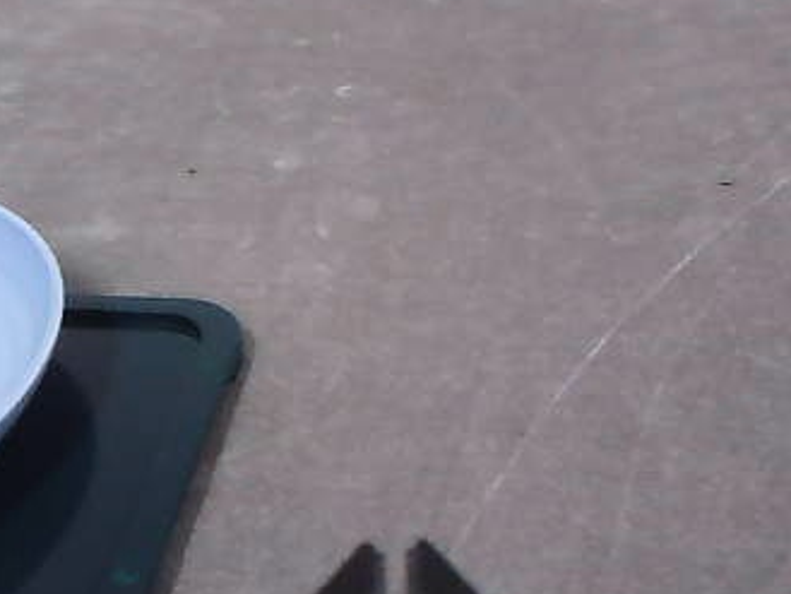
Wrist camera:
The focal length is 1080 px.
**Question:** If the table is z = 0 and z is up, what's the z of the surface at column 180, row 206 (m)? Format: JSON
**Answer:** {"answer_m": 0.000}

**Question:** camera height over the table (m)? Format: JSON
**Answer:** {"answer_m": 0.209}

